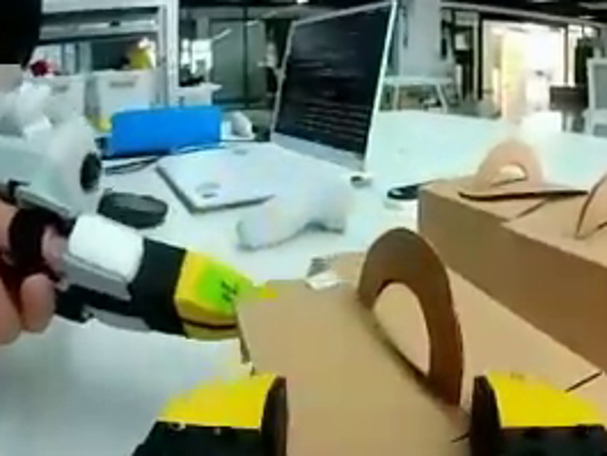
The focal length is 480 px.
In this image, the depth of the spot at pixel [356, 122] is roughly 67.8 centimeters.
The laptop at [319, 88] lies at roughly 78.1 centimeters from the camera.
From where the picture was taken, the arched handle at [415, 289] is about 13.2 centimeters away.
